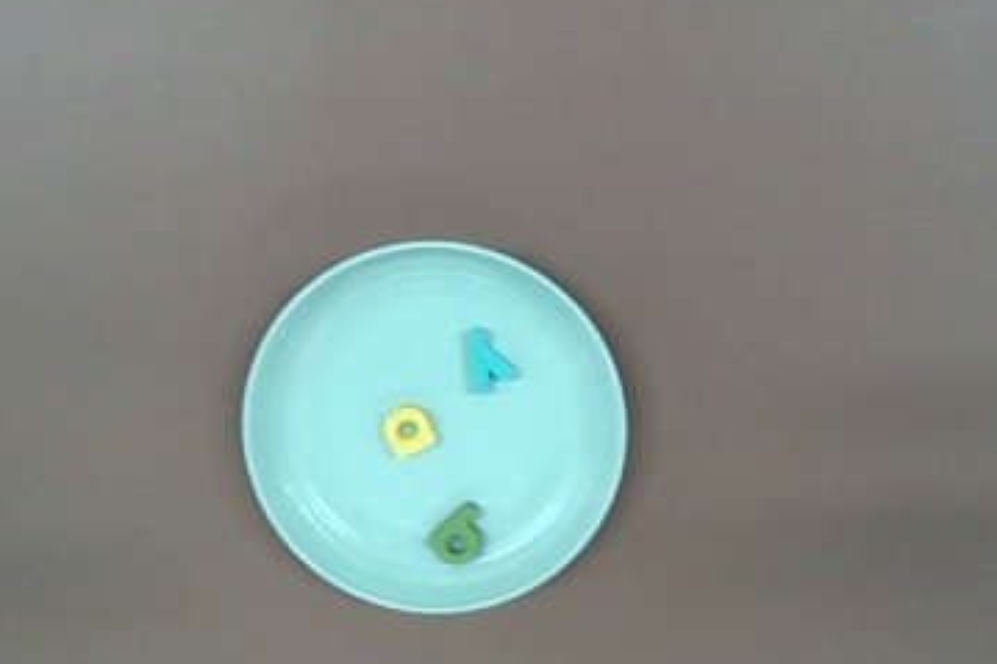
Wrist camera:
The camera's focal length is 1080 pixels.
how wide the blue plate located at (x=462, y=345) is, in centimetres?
19.8
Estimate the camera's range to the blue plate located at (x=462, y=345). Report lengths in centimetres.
56.7
